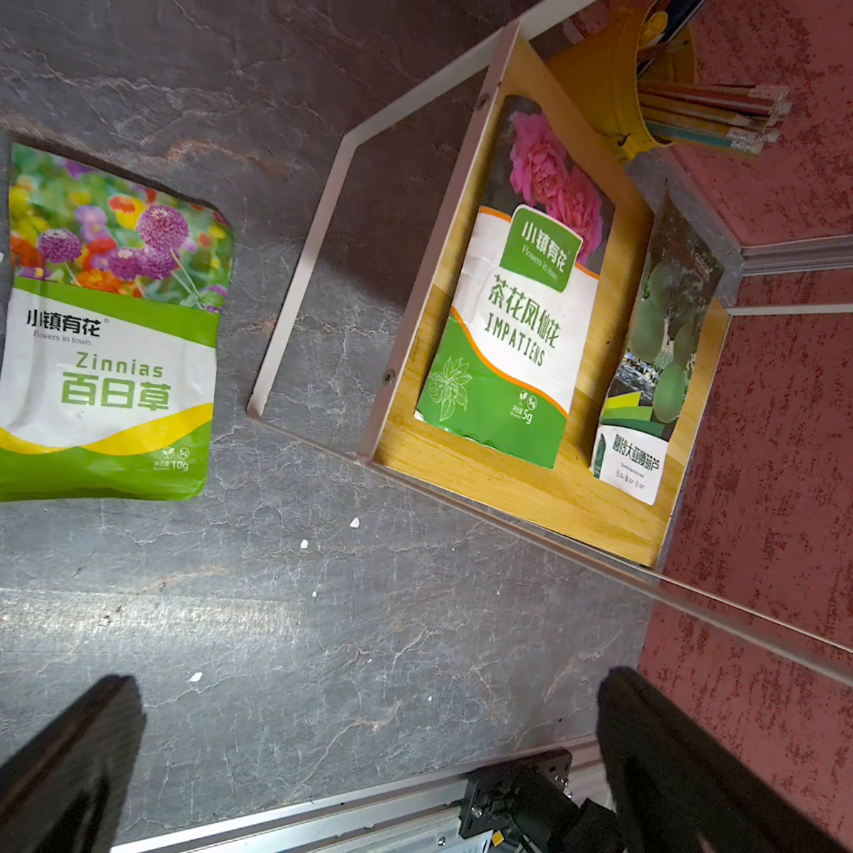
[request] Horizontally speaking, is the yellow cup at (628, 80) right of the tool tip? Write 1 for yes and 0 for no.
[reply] 1
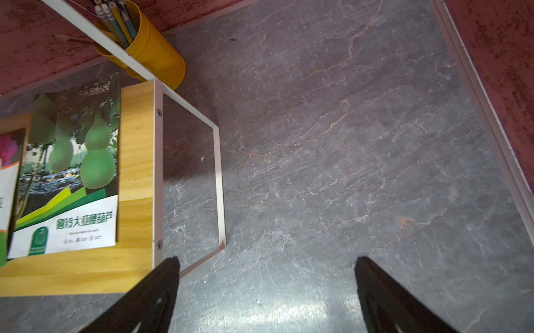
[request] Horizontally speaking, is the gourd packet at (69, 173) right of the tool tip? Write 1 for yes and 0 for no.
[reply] 0
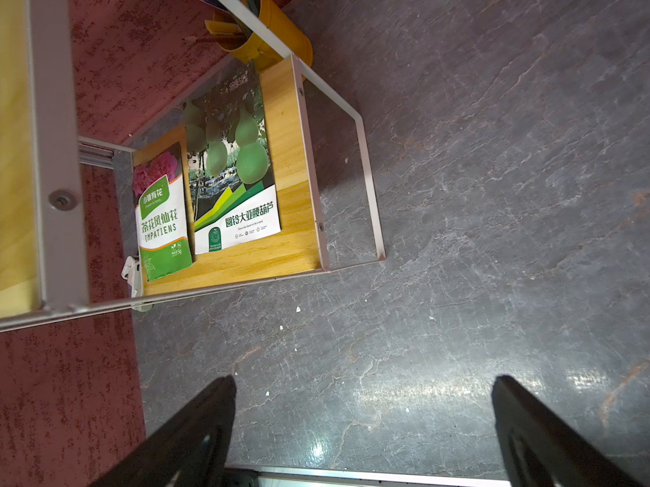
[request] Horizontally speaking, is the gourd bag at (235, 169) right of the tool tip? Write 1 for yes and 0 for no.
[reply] 0
